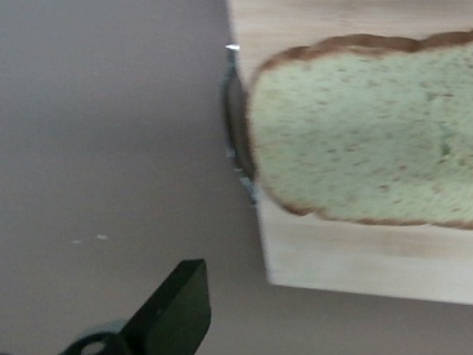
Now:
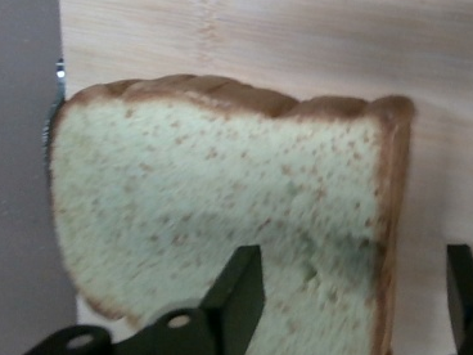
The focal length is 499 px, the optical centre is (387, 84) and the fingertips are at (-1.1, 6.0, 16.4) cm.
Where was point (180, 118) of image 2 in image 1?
[345, 65]
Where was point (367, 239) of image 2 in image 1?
out of view
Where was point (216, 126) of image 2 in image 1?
[372, 65]
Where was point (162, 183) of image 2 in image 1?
[335, 111]
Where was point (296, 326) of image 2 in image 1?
[439, 188]
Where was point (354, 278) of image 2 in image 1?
out of view
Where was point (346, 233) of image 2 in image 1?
[468, 118]
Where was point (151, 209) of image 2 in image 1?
[328, 131]
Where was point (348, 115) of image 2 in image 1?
[463, 41]
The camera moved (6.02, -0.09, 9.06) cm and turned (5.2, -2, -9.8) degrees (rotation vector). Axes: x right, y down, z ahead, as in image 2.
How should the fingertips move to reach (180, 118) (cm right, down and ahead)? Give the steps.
Same point in image 1: (345, 65)
Lens distortion: small
Without the rotation = (345, 65) rotated by (-5.2, 2, 9.8) degrees = (362, 105)
Parallax in x = 362 - 180 = 182 px
Pixels from centre = 362 - 387 = -25 px
Depth = (focal length * move right - pixels from centre * move ahead) / parallax = (499 * 6.02 - (-25) * 9.06) / 182 = (3003.98 - (-226.5)) / 182 = 3230.48 / 182 = 17.7 cm
Right of the camera = (x - centre x) * depth / focal length = (180 - 387) * 17.7 / 499 = -7.3 cm
Down from the camera = (y - centre y) * depth / focal length = (118 - 84) * 17.7 / 499 = 1.2 cm
From the fingertips = (right, down, depth) - fingertips = (-7.3, 1.2, 17.7) - (-1.1, 6.0, 16.4) = (-6.2, -4.8, 1.3) cm
Would closing now pinch that exact spot? no
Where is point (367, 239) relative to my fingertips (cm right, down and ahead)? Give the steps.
Same point in image 1: out of view, so can't triangulate
Depth: about 16.8 cm
Right of the camera = (x - centre x) * depth / focal length = (367 - 387) * 16.8 / 499 = -0.7 cm
Down from the camera = (y - centre y) * depth / focal length = (239 - 84) * 16.8 / 499 = 5.2 cm
From the fingertips = (right, down, depth) - fingertips = (-0.7, 5.2, 16.8) - (-1.1, 6.0, 16.4) = (0.4, -0.8, 0.4) cm
Would closing now pinch that exact spot? yes
